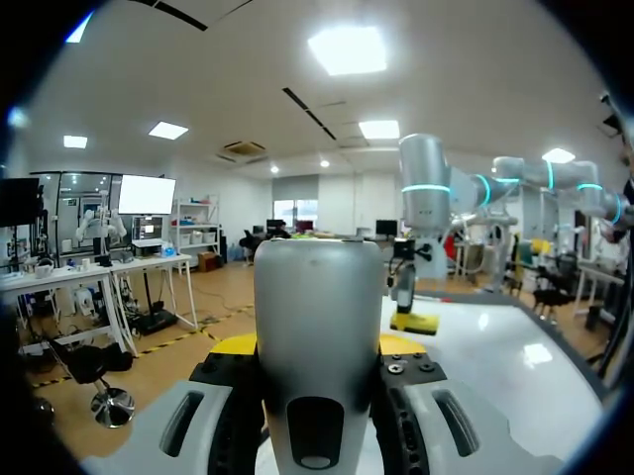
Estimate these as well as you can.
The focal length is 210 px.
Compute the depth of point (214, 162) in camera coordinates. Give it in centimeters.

That's 439.8 centimeters.

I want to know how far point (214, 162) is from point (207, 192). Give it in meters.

Just about 0.772 meters.

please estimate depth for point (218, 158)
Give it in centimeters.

417.1 centimeters.

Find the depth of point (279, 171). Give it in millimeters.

Somewhere near 5142 millimeters.

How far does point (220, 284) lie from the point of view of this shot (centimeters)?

321.0 centimeters, roughly.

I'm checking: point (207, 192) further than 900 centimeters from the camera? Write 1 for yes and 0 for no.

0

